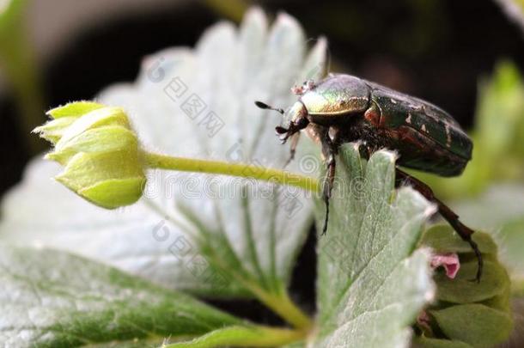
**Question:** How far from the camera would you say the green beetle is (centimetres)?
**Answer:** Roughly 9.6 centimeters.

